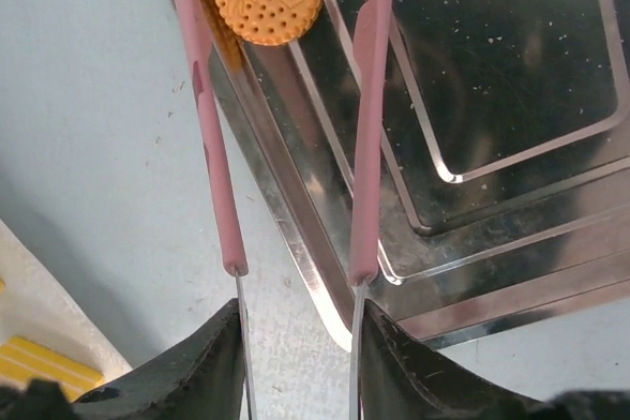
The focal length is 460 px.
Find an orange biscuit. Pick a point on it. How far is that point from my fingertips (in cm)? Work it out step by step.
Where the fingertips would meet: pixel (299, 308), depth ≈ 14.9 cm
Orange biscuit: pixel (270, 18), depth ≈ 20.4 cm
Forward = object depth - fingertip depth = 20.4 - 14.9 = 5.5 cm
Right of the fingertips ≈ -1.3 cm
Down from the fingertips ≈ -12.2 cm
Distance = √(forward² + right² + down²) = √(5.5² + (-1.3)² + (-12.2)²) = 13.4 cm
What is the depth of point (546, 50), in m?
0.20
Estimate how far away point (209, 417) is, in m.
0.09
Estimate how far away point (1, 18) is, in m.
0.23
